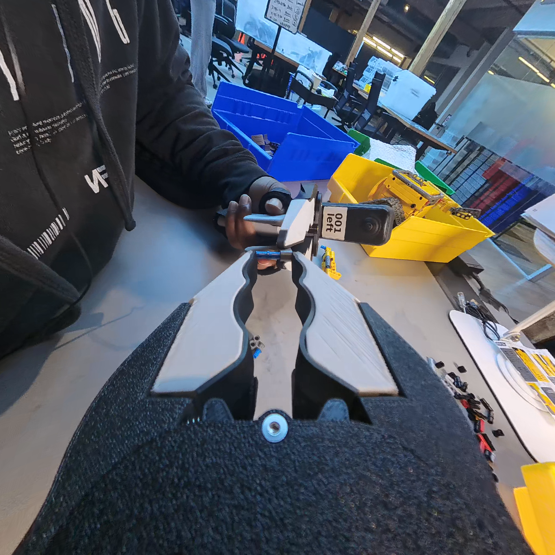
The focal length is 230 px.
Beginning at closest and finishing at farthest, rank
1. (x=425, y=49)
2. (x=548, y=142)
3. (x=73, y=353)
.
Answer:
(x=73, y=353) < (x=548, y=142) < (x=425, y=49)

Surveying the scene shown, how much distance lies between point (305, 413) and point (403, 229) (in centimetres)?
32.6

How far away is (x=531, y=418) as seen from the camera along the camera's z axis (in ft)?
1.002

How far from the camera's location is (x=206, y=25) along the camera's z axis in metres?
1.335

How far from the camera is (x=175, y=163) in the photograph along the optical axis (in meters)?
0.330

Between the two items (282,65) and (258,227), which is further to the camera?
(282,65)

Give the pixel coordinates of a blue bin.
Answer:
[285,135]

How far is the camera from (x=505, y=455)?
10.13 inches

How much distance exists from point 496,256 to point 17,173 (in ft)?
14.762

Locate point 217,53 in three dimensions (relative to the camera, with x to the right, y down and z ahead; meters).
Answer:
(-0.831, -3.096, 3.212)

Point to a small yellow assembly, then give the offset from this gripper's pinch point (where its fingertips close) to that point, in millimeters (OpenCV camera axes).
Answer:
(330,262), offset (80, -8, 199)

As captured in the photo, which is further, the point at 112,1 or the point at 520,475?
the point at 520,475

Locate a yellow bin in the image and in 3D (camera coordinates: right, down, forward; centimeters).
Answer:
(420, 234), at (25.3, -7.6, 41.0)

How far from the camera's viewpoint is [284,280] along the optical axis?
0.311 m

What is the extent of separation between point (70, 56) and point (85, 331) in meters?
0.179

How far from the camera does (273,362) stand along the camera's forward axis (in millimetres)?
228

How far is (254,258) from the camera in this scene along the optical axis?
0.424 feet

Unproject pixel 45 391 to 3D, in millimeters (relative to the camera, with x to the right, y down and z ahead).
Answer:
(-153, 75, 154)

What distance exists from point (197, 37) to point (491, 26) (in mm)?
6577

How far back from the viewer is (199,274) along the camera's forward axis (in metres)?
0.265
